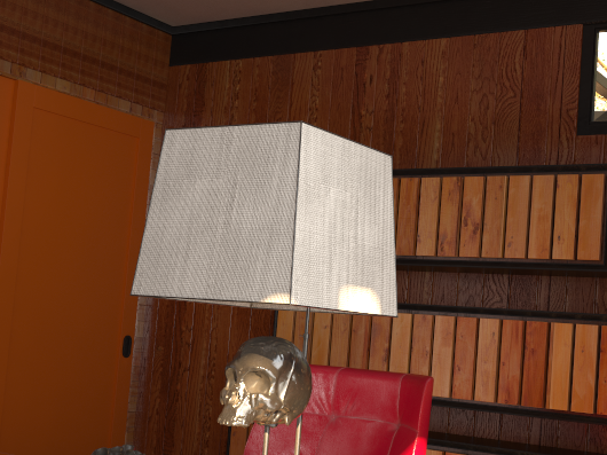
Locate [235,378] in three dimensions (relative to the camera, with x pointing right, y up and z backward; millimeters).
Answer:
(-111, -248, -1661)

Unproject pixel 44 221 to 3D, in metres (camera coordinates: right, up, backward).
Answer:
(-1.18, 0.02, -4.69)

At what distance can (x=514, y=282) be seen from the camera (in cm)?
408

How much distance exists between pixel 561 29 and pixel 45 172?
2.36 metres

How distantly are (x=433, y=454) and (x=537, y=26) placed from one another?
1.78 m

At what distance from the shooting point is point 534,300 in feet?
13.2

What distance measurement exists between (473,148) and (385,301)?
268cm

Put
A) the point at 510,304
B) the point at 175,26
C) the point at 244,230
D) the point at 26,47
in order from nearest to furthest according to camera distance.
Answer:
the point at 244,230, the point at 510,304, the point at 26,47, the point at 175,26

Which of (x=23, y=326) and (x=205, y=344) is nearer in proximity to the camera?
(x=23, y=326)

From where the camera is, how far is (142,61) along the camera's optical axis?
516 centimetres

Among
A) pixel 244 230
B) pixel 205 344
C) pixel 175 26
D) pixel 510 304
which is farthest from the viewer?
pixel 175 26

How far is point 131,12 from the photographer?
200 inches

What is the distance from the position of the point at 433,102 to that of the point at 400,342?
1095 mm

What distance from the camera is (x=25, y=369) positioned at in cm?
460

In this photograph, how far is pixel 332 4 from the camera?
4.73m

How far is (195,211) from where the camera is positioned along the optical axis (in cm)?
160

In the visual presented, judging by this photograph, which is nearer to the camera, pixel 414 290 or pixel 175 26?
pixel 414 290

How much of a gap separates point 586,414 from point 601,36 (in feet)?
4.97

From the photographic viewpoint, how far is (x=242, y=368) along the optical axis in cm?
162

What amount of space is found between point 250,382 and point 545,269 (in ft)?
7.53

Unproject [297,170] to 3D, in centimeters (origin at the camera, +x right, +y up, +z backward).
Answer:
(-1, 8, -150)

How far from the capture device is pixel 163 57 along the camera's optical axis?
5291mm

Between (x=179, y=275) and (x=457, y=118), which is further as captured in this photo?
(x=457, y=118)
